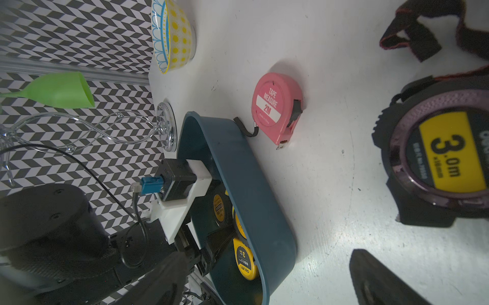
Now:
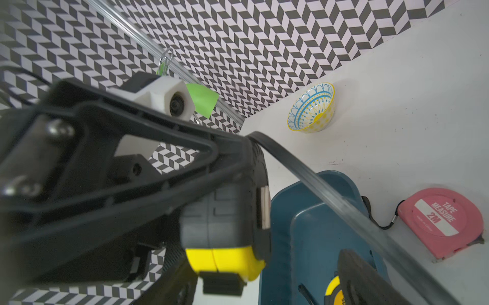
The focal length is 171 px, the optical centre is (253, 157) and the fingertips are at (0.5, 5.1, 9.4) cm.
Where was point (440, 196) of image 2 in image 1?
[266, 84]
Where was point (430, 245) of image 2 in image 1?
[271, 136]
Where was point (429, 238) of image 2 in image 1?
[269, 130]
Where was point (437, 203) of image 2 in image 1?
[266, 93]
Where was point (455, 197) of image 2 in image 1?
[272, 78]
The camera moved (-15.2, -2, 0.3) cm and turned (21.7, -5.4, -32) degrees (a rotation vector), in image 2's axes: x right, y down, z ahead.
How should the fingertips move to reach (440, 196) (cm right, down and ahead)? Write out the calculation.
Match in image 1: (266, 84)
Lens distortion: small
Corrected for the turn = (266, 84) rotated by (-21.7, 5.4, 32) degrees = (298, 170)
Disparity in x = 298 - 440 = -142 px
Pixels from centre = 298 - 253 = 45 px
Depth = (focal length * move right - pixels from centre * move ahead) / disparity = (171 * (-15.2) - 45 * 0.3) / (-142) = (-2599.2 - 13.5) / (-142) = -2612.7 / (-142) = 18.4 cm
Right of the camera ≈ 20.2 cm
Down from the camera ≈ 3.9 cm
From the fingertips = (right, down, depth) - fingertips = (20.2, 3.9, 18.4) - (0.5, 5.1, 9.4) = (19.7, -1.2, 9.0) cm
Between the fingers? no
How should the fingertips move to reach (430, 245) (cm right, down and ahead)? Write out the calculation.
Match in image 1: (271, 136)
Lens distortion: small
Corrected for the turn = (271, 136) rotated by (-21.7, 5.4, 32) degrees = (278, 217)
Disparity in x = 278 - 430 = -152 px
Pixels from centre = 278 - 253 = 25 px
Depth = (focal length * move right - pixels from centre * move ahead) / disparity = (171 * (-15.2) - 25 * 0.3) / (-152) = (-2599.2 - 7.5) / (-152) = -2606.7 / (-152) = 17.1 cm
Right of the camera ≈ 17.7 cm
Down from the camera ≈ 8.2 cm
From the fingertips = (right, down, depth) - fingertips = (17.7, 8.2, 17.1) - (0.5, 5.1, 9.4) = (17.2, 3.1, 7.7) cm
Between the fingers? no
